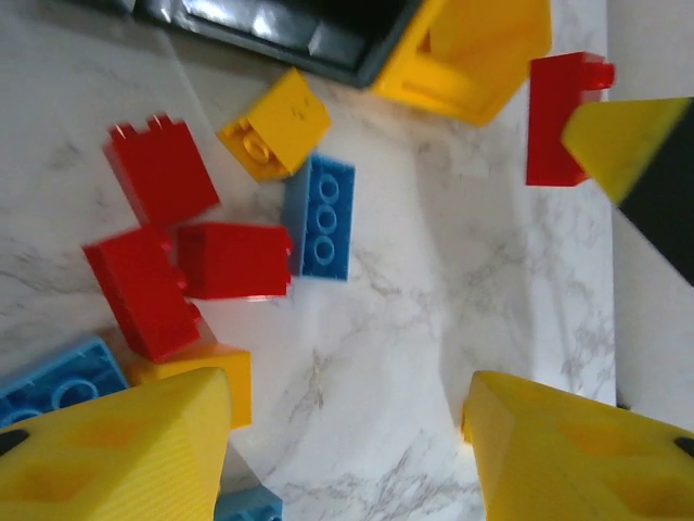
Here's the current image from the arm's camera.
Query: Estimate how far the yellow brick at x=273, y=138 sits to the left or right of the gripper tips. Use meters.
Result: Just about 0.035m to the left.
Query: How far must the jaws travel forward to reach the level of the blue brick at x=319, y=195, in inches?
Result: Approximately 5.4in.
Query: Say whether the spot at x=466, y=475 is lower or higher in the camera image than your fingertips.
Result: The spot at x=466, y=475 is lower in the camera image.
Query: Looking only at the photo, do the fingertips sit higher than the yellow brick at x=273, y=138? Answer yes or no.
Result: No.
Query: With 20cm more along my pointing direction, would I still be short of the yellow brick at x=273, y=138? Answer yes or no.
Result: No.
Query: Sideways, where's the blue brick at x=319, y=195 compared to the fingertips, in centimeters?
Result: Just about 1.7cm to the left.
